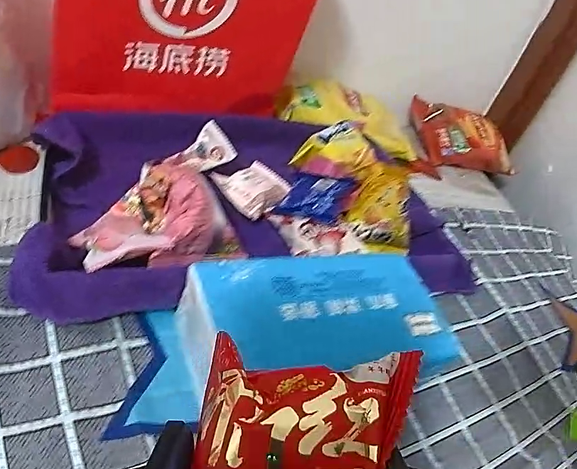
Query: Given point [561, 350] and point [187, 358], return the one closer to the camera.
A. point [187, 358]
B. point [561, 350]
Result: A.
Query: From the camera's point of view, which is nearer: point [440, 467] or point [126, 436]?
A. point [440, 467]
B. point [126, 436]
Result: B.
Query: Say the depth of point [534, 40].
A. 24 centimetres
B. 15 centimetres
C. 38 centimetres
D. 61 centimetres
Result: D.
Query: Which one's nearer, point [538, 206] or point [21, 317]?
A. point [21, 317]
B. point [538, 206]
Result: A.
